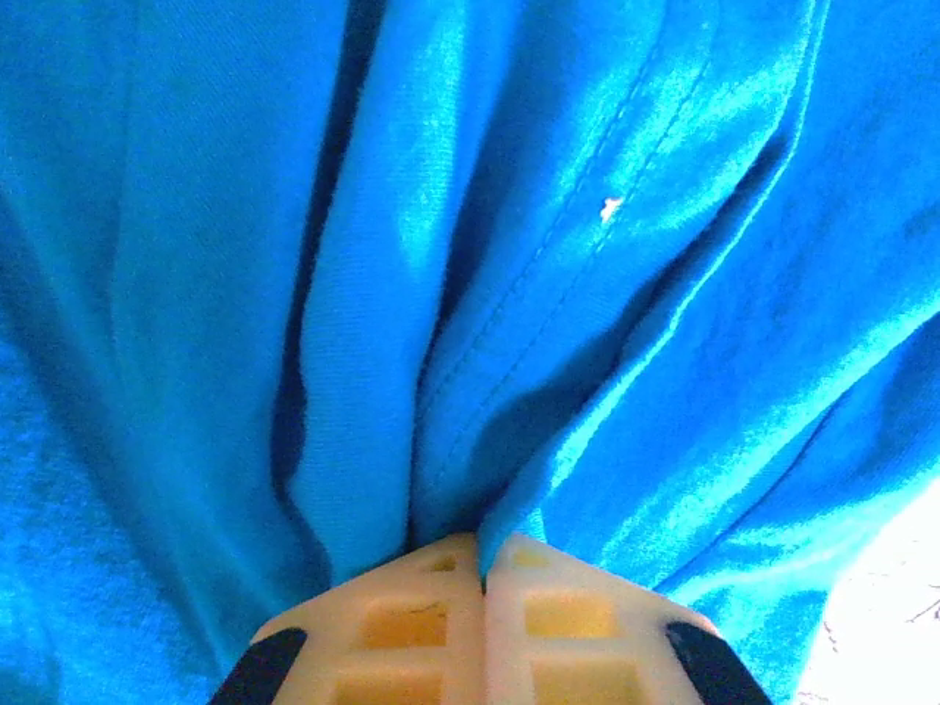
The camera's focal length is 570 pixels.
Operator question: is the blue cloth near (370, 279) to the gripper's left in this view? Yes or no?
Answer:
Yes
